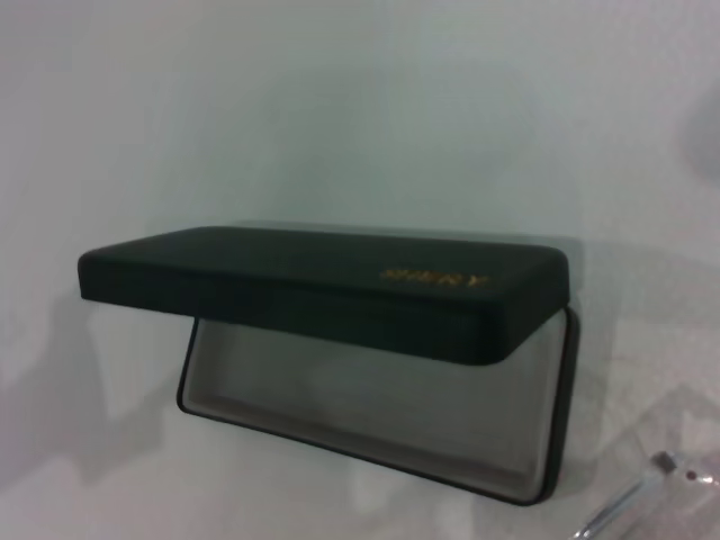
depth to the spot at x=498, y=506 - 226mm
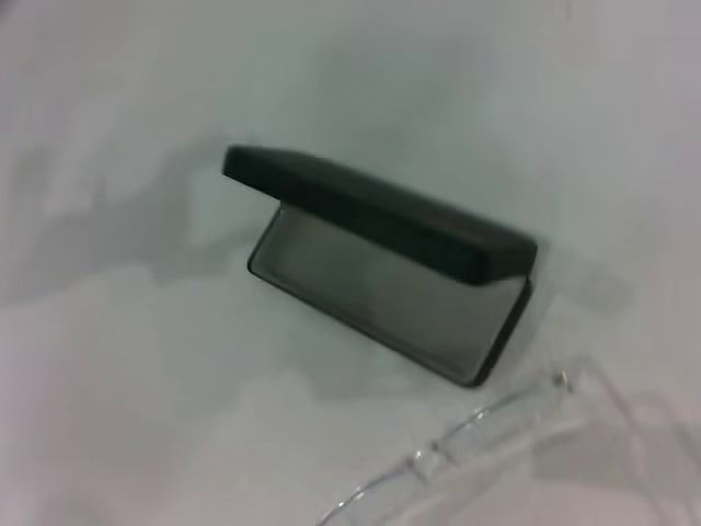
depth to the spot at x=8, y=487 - 445mm
